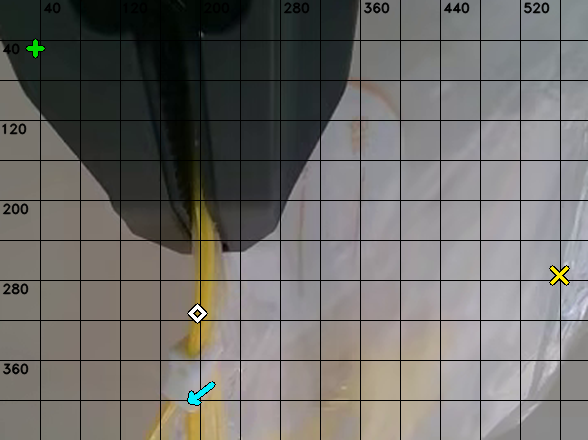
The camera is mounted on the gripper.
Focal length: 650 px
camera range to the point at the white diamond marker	9cm
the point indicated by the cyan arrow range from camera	9cm
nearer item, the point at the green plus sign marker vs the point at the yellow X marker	the point at the green plus sign marker
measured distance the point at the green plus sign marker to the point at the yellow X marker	20cm
